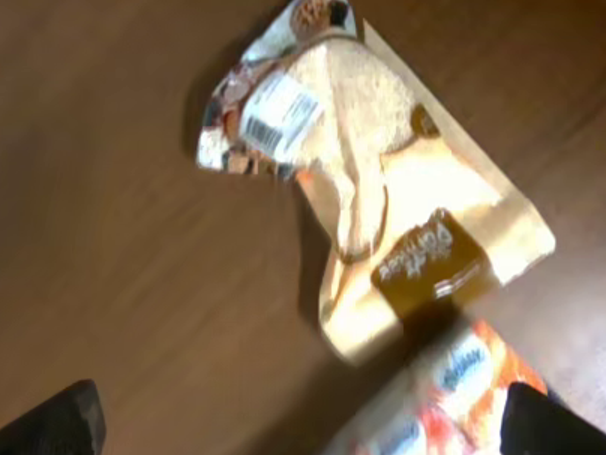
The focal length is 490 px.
Operator: Report the horizontal and vertical correction that brings the gripper in line with the red-topped packet at <416, 448>. (in cm) Roughly is fine. Spell it out.
Robot: six centimetres right / fifteen centimetres down
Operator: What move do the gripper fingers need, in their own frame, to reach the cream snack bag at <326, 117> (cm)? Roughly is fine. Spell it out.
Robot: one centimetre right / one centimetre up / twenty-two centimetres forward
Operator: How far must the end effector move forward until its tips are level with the red-topped packet at <416, 448> (cm)? Roughly is fine. Spell it out.
Robot: twelve centimetres
